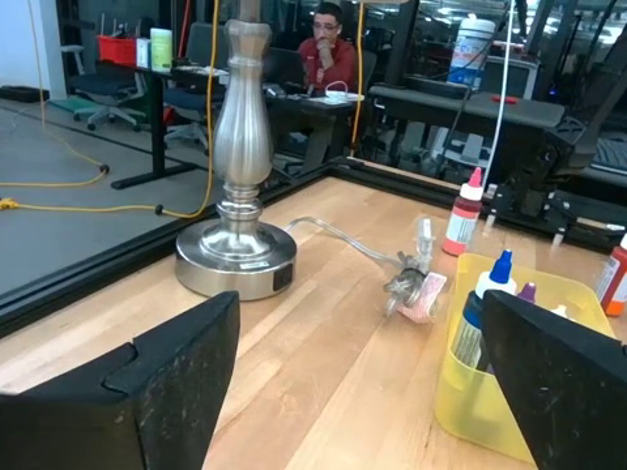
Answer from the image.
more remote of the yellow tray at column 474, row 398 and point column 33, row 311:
point column 33, row 311
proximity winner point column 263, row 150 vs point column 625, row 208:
point column 263, row 150
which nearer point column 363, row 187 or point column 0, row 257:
point column 363, row 187
